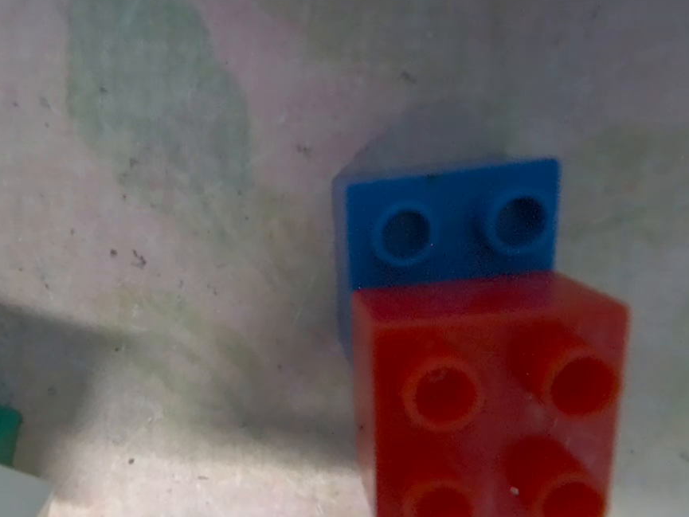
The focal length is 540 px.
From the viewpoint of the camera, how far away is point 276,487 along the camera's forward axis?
0.389ft

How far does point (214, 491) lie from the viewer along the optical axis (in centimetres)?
11.7

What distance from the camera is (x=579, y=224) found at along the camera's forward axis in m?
0.117

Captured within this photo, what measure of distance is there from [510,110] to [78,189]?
0.268 ft

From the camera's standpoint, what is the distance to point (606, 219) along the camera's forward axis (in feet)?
0.385

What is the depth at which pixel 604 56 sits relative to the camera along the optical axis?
0.112 meters

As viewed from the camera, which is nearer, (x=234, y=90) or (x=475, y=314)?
(x=475, y=314)

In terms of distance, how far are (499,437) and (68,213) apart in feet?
0.279

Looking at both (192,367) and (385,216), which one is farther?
(192,367)

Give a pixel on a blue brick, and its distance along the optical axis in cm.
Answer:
[449,224], 9.1 cm

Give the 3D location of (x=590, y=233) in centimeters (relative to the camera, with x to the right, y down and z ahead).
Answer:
(4.3, -0.3, 11.8)

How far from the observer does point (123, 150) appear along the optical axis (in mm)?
101

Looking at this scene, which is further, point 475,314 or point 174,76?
point 174,76

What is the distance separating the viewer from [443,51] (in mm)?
107

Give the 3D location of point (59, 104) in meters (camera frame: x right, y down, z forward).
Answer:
(-0.055, -0.028, 0.097)

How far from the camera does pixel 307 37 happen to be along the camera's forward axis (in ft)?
0.338

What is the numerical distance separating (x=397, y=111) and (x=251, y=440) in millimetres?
69

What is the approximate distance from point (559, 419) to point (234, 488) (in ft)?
0.230
